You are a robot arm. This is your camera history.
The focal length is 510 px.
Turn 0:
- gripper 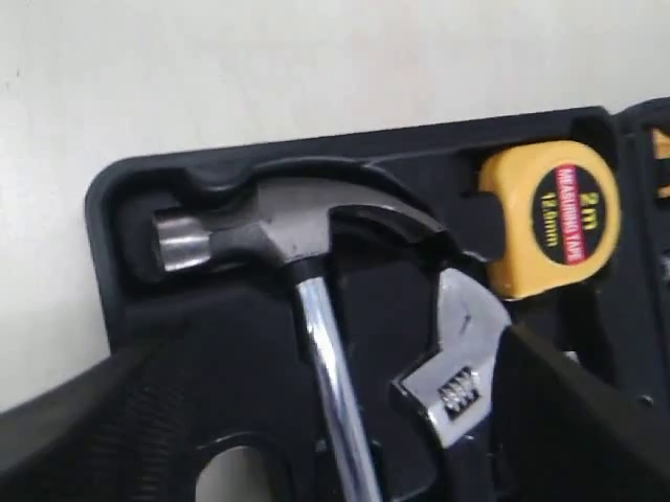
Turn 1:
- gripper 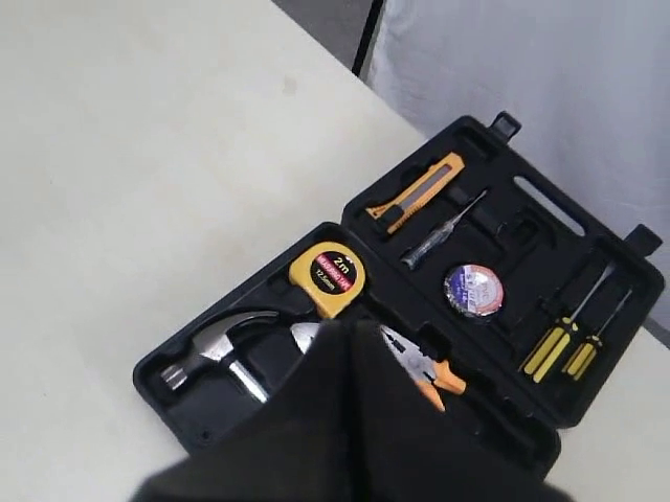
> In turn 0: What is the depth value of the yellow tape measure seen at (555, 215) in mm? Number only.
205
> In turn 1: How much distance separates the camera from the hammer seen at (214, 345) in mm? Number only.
394
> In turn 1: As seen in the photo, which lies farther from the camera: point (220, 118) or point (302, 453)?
point (220, 118)
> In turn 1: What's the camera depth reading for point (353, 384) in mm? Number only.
93
